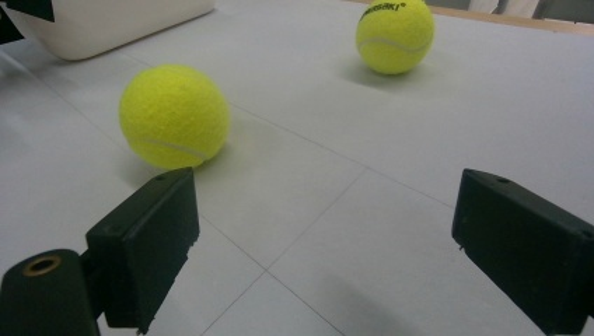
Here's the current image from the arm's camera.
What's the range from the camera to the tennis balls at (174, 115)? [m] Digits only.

0.168

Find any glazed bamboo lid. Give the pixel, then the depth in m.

not in this picture

